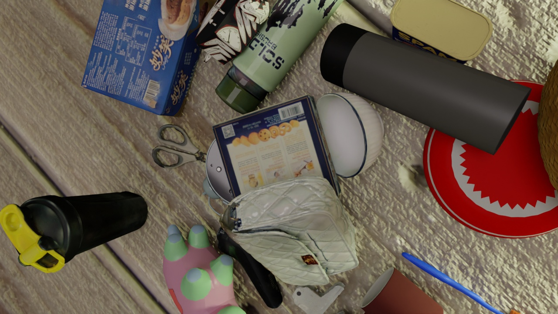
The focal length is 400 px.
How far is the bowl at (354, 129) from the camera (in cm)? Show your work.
Edges: (336, 92), (361, 173)
True size parallel to the image plane ≈ 11.7 cm
Size in the image = √((361 - 336)² + (173 - 92)²) = 85 px
Distance from the camera = focal length · true size / size in the image = 400 · 11.7 / 85 = 55.1 cm
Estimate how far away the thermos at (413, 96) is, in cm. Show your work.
Edges: (325, 40), (513, 122)
True size parallel to the image plane ≈ 25.9 cm
Size in the image = √((513 - 325)² + (122 - 40)²) = 205 px
Distance from the camera = focal length · true size / size in the image = 400 · 25.9 / 205 = 50.5 cm
